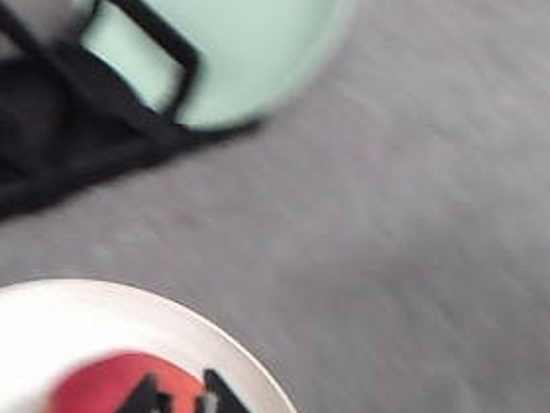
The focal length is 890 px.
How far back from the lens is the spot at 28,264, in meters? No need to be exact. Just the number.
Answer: 0.48
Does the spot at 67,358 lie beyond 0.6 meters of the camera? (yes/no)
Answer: No
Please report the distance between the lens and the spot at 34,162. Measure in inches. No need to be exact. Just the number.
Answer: 19
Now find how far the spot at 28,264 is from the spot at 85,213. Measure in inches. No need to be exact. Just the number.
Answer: 2
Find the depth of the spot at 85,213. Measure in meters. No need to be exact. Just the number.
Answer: 0.52
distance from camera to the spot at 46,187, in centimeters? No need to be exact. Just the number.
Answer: 50
